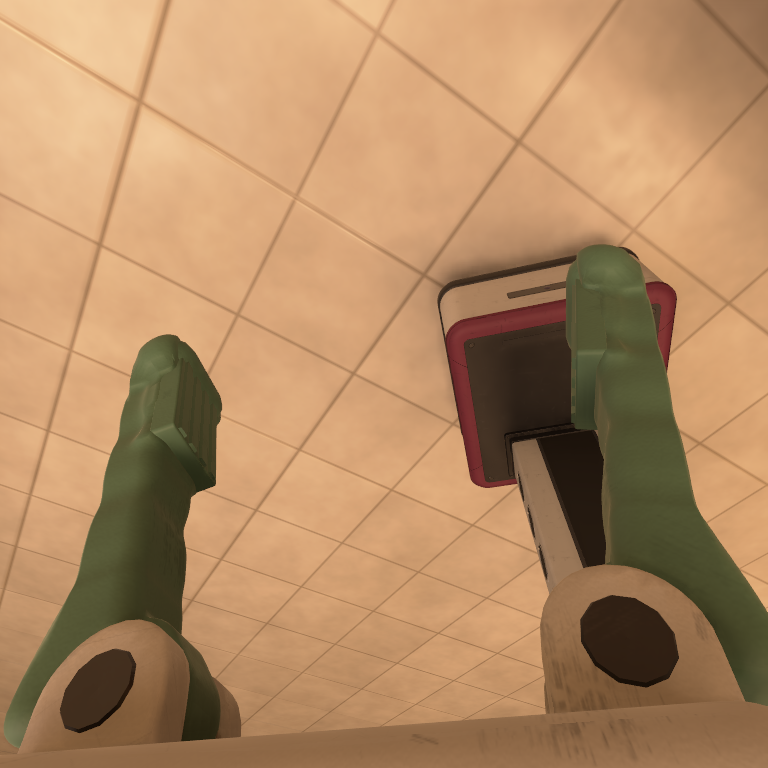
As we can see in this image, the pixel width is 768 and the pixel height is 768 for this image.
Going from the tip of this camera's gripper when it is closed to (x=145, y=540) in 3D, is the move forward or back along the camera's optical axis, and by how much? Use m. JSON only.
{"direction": "back", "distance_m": 0.050}

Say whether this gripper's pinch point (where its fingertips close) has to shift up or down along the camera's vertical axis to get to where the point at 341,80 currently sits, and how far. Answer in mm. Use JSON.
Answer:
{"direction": "up", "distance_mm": 501}

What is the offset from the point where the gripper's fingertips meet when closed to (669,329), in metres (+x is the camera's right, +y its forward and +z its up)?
(0.489, 0.680, 0.079)

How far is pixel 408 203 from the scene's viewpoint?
0.93 m

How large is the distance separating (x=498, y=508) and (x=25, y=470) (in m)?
1.38

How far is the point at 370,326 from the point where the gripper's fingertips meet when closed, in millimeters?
958

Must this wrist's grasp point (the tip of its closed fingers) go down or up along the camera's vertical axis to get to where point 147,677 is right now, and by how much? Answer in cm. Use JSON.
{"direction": "down", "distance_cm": 5.1}

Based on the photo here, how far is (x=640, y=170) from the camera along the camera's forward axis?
88.8 centimetres

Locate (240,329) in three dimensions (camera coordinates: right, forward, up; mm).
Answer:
(-328, 1094, 125)

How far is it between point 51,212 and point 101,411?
511mm

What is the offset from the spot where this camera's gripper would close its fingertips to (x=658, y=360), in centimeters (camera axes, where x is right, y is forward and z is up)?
(5.2, -4.8, -0.9)

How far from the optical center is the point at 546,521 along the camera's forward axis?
0.78 meters

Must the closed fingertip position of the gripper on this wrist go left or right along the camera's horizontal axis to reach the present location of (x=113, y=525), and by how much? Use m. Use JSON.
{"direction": "left", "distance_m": 0.047}

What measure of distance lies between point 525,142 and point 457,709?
2.47 m

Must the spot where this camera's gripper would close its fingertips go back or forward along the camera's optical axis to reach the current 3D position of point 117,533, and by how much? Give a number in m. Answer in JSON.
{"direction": "back", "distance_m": 0.051}

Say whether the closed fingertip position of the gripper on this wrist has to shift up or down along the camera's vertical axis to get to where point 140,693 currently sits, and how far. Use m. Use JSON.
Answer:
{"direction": "down", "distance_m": 0.052}

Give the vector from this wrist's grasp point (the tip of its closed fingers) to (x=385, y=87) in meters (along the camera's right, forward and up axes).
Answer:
(0.004, 0.681, 0.492)

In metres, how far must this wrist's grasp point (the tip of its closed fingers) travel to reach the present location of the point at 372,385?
1.05

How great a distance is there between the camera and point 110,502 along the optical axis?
3.65 inches

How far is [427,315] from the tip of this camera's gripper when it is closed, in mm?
949
